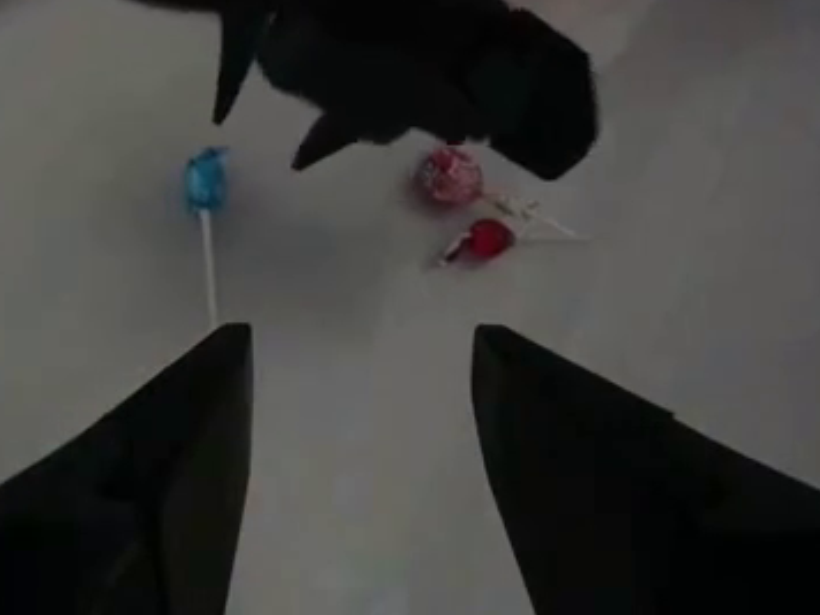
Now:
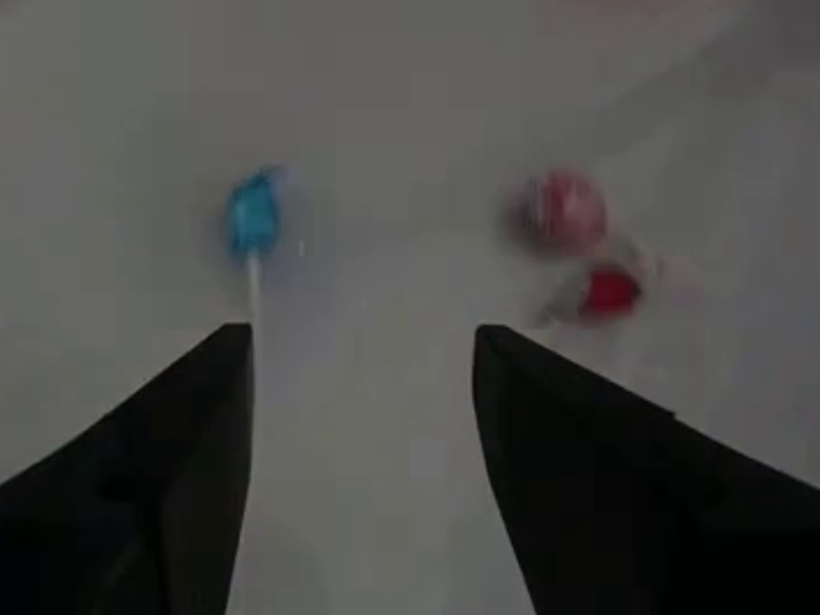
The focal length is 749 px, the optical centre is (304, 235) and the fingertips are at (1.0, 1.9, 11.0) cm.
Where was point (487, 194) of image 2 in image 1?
[388, 166]
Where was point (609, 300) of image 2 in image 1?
[488, 250]
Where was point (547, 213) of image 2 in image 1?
[434, 179]
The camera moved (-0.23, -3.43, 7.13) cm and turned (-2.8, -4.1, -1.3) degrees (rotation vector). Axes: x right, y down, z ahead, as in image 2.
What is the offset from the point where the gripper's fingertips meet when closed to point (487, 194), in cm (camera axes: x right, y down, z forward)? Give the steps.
In image 1: (388, 166)
Lens distortion: small
With the camera's turn undone = (388, 166) rotated by (2.8, 4.1, 1.3) degrees = (445, 131)
Disparity in y = 131 - 194 = -63 px
Pixels from centre = 131 - 235 = -104 px
Depth = (focal length * move down - pixels from centre * move ahead) / disparity = (749 * (-3.43) - (-104) * 7.13) / (-63) = (-2569.07 - (-741.52)) / (-63) = -1827.55 / (-63) = 29.0 cm
Right of the camera = (x - centre x) * depth / focal length = (487 - 304) * 29.0 / 749 = 7.1 cm
Down from the camera = (y - centre y) * depth / focal length = (194 - 235) * 29.0 / 749 = -1.6 cm
Offset = (right, down, depth) - fingertips = (7.1, -1.6, 29.0) - (1.0, 1.9, 11.0) = (6.1, -3.5, 18.0) cm
If I closed now, would that point be between the fingertips? no
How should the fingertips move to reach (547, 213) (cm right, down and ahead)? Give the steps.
In image 1: (434, 179)
Lens distortion: small
With the camera's turn undone = (434, 179) rotated by (2.8, 4.1, 1.3) degrees = (492, 145)
Disparity in y = 145 - 213 = -68 px
Pixels from centre = 145 - 235 = -90 px
Depth = (focal length * move down - pixels from centre * move ahead) / disparity = (749 * (-3.43) - (-90) * 7.13) / (-68) = (-2569.07 - (-641.7)) / (-68) = -1927.37 / (-68) = 28.3 cm
Right of the camera = (x - centre x) * depth / focal length = (547 - 304) * 28.3 / 749 = 9.2 cm
Down from the camera = (y - centre y) * depth / focal length = (213 - 235) * 28.3 / 749 = -0.8 cm
Offset = (right, down, depth) - fingertips = (9.2, -0.8, 28.3) - (1.0, 1.9, 11.0) = (8.2, -2.7, 17.3) cm
If I closed now, would that point be between the fingertips? no
